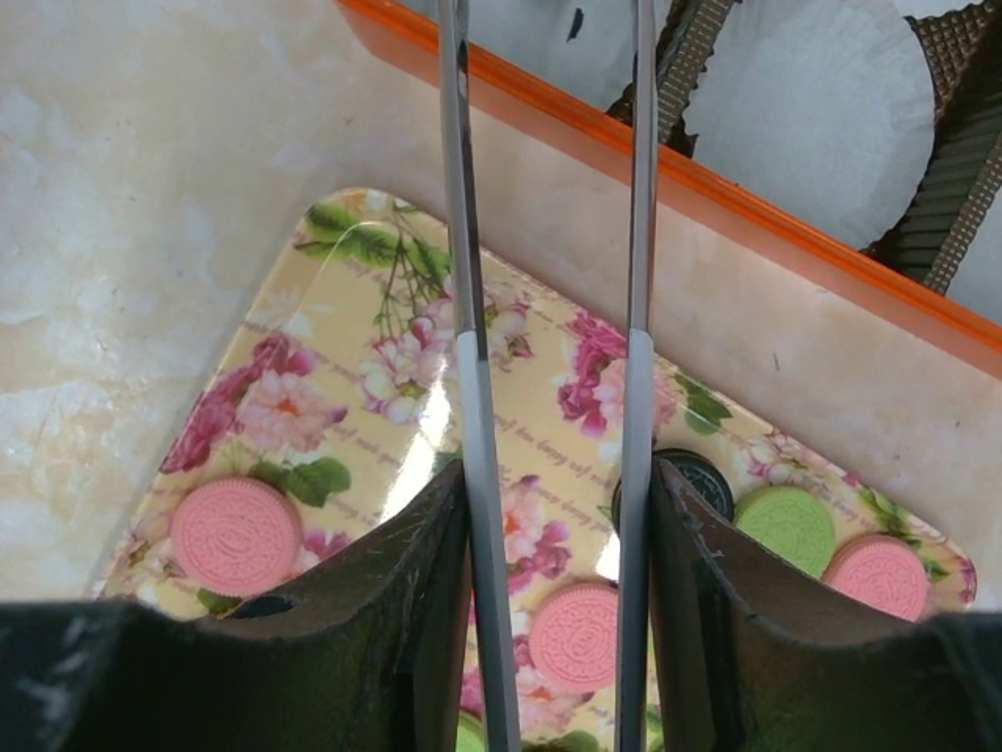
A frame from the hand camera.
1. Give me the width of the pink cookie at [234, 520], please. (in meters)
0.05
2. How far away does the floral tray sit from the point where this was shot? (in meters)
0.25
3. distance from camera to the pink cookie at [234, 520]? (in meters)
0.24
